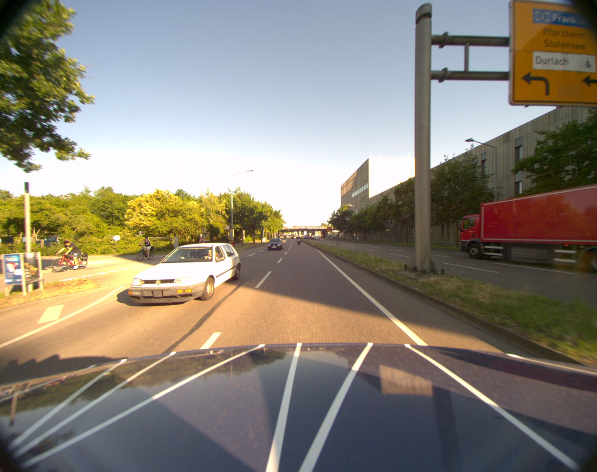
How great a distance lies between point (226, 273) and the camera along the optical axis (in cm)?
656

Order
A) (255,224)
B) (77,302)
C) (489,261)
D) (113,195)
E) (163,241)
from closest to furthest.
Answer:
(77,302), (489,261), (163,241), (255,224), (113,195)

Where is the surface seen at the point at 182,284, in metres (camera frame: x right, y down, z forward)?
(-2.64, 1.02, 4.71)

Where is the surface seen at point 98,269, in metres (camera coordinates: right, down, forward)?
(-11.53, 1.81, 12.02)

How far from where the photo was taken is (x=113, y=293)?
695 cm

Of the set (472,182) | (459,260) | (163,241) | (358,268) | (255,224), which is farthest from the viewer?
(255,224)

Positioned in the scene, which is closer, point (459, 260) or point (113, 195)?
point (459, 260)

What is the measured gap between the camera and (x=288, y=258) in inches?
609

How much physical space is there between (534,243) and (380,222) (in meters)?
32.3

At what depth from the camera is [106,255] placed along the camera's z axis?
2211 cm

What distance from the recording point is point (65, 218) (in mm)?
24001

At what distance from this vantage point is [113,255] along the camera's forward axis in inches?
873

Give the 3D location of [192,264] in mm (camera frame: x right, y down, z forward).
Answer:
(-3477, 840, 6817)

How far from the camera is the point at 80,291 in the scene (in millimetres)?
6877

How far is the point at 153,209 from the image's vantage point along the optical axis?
93.9 feet

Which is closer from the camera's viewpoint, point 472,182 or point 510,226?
point 510,226

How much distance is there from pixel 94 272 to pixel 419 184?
51.6 feet

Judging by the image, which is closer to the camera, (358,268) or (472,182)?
(358,268)

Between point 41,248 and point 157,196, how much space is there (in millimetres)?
13297

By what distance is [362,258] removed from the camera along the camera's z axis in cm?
1104

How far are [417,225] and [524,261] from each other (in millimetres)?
11703

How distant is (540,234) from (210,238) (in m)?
41.2

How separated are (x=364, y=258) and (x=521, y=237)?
772 centimetres
